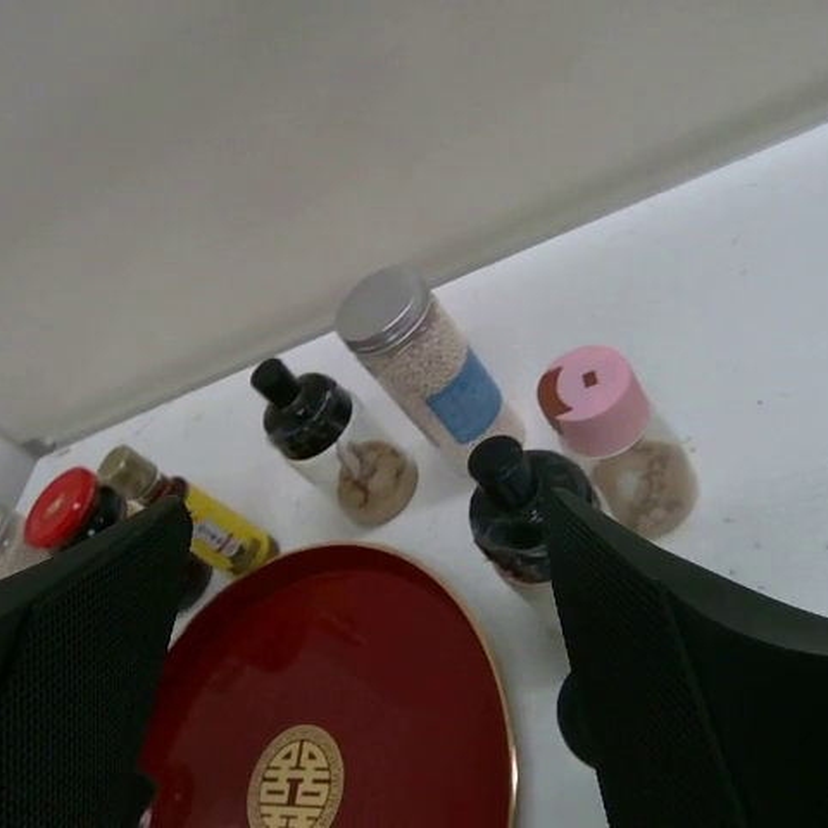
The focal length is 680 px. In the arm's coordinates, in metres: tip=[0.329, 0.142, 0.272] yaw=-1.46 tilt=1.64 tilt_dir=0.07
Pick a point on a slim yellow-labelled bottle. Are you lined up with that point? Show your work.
Slim yellow-labelled bottle: at (230, 542)
Where the gripper would land if lowered straight down: (677, 796)
Error right in the image: about -0.247 m
Error up in the image: about 0.192 m
Image right, in the arm's axes = (cos(yaw), sin(yaw)) = (cos(-1.46), sin(-1.46)) = (0.111, -0.994)
Image up, in the arm's axes = (-sin(yaw), cos(yaw)) = (0.994, 0.111)
Move = error right * image right + error up * image up = -0.247 * (0.111, -0.994) + 0.192 * (0.994, 0.111) = (0.163, 0.267) m
Target = tip + move = (0.329, 0.142) + (0.163, 0.267) = (0.492, 0.409) m
Length of the move = sqrt(0.163^2 + 0.267^2) = 0.313 m
Lined up (within 0.02 m)? 0.313 >= 0.02, so no
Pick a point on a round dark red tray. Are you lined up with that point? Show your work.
Round dark red tray: at (333, 697)
Where the gripper would land if lowered straight down: (677, 796)
Error right in the image: about -0.186 m
Error up in the image: about 0.083 m
Image right, in the arm's axes = (cos(yaw), sin(yaw)) = (cos(-1.46), sin(-1.46)) = (0.111, -0.994)
Image up, in the arm's axes = (-sin(yaw), cos(yaw)) = (0.994, 0.111)
Move = error right * image right + error up * image up = -0.186 * (0.111, -0.994) + 0.083 * (0.994, 0.111) = (0.062, 0.194) m
Target = tip + move = (0.329, 0.142) + (0.062, 0.194) = (0.391, 0.336) m
Length of the move = sqrt(0.062^2 + 0.194^2) = 0.204 m
Lined up (within 0.02 m)? 0.204 >= 0.02, so no
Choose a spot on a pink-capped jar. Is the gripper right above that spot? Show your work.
Pink-capped jar: at (594, 401)
Where the gripper would land if lowered straight down: (677, 796)
Error right in the image: about 0.033 m, ignoring height (the point only appears left of the landing spot because of the viewpoint)
Error up in the image: about 0.139 m
Image right, in the arm's axes = (cos(yaw), sin(yaw)) = (cos(-1.46), sin(-1.46)) = (0.111, -0.994)
Image up, in the arm's axes = (-sin(yaw), cos(yaw)) = (0.994, 0.111)
Move = error right * image right + error up * image up = 0.033 * (0.111, -0.994) + 0.139 * (0.994, 0.111) = (0.142, -0.017) m
Target = tip + move = (0.329, 0.142) + (0.142, -0.017) = (0.471, 0.125) m
Length of the move = sqrt(0.142^2 + (-0.017)^2) = 0.143 m
Lined up (within 0.02 m)? 0.143 >= 0.02, so no
